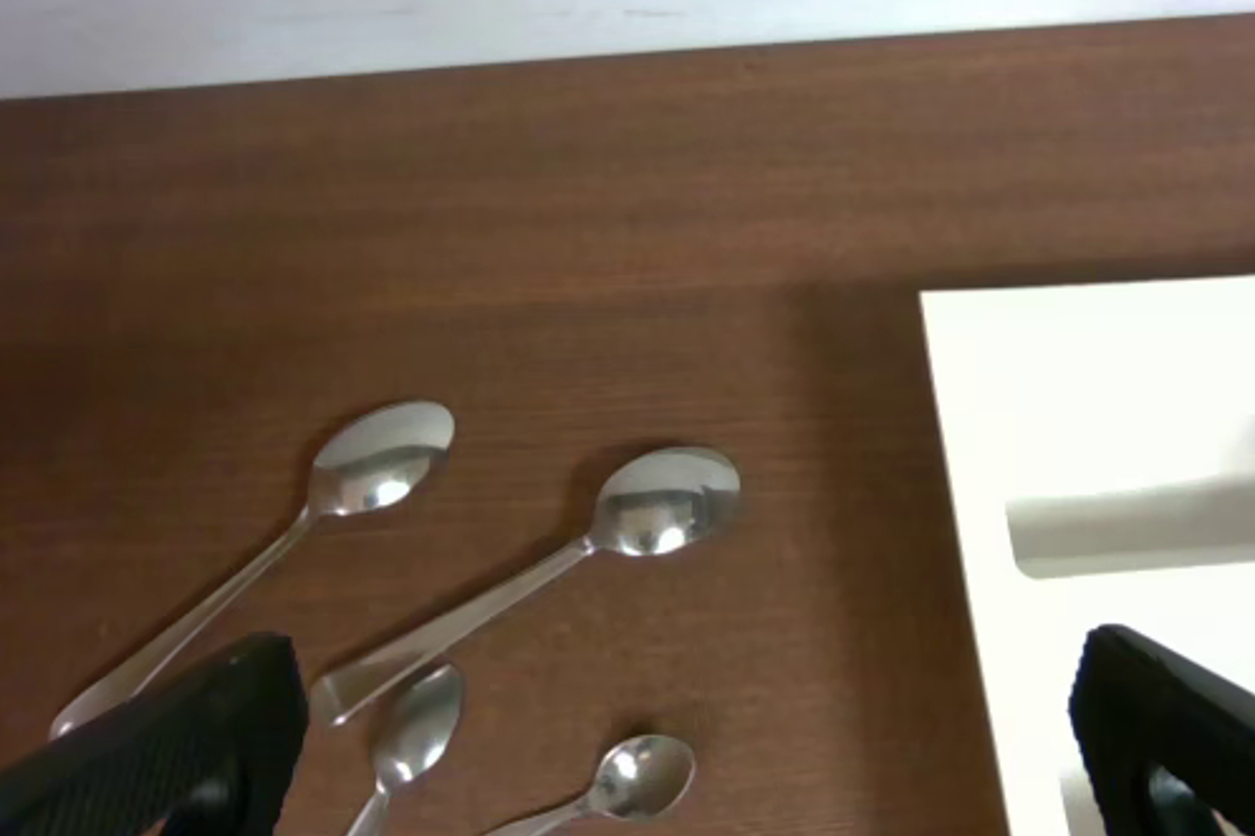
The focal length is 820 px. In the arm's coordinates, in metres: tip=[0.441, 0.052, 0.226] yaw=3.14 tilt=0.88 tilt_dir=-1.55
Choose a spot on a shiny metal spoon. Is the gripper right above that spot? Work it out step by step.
Shiny metal spoon: pixel (380, 455)
Spot straight below the gripper: (706, 730)
Gap right in the picture: about -0.137 m
Gap up in the picture: about 0.104 m
Picture right, in the arm's axes = (cos(yaw), sin(yaw)) = (cos(3.14), sin(3.14)) = (-1.000, 0.002)
Picture up, in the arm's axes = (-sin(yaw), cos(yaw)) = (-0.002, -1.000)
Move = gap right * picture right + gap up * picture up = -0.137 * (-1.000, 0.002) + 0.104 * (-0.002, -1.000) = (0.137, -0.104) m
New position = tip + move = (0.441, 0.052) + (0.137, -0.104) = (0.578, -0.052) m
Length of the move = sqrt(0.137^2 + (-0.104)^2) = 0.172 m
Lined up (within 0.02 m)? 0.172 >= 0.02, so no
